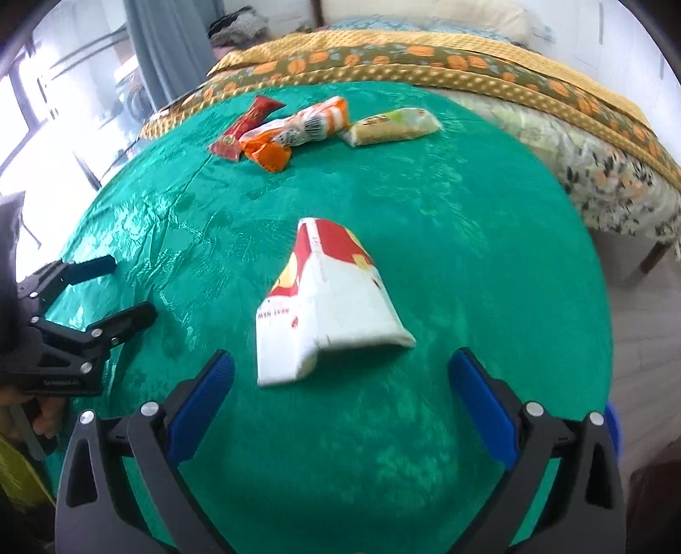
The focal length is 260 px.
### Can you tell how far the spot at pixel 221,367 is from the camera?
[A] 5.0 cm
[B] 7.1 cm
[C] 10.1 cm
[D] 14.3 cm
[C]

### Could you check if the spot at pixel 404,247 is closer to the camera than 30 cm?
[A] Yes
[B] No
[A]

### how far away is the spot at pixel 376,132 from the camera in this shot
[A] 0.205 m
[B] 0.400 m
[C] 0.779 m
[A]

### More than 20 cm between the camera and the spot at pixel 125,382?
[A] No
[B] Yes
[A]

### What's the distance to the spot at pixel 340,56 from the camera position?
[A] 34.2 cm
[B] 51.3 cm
[A]

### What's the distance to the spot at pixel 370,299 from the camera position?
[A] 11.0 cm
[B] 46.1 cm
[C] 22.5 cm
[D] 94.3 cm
[A]

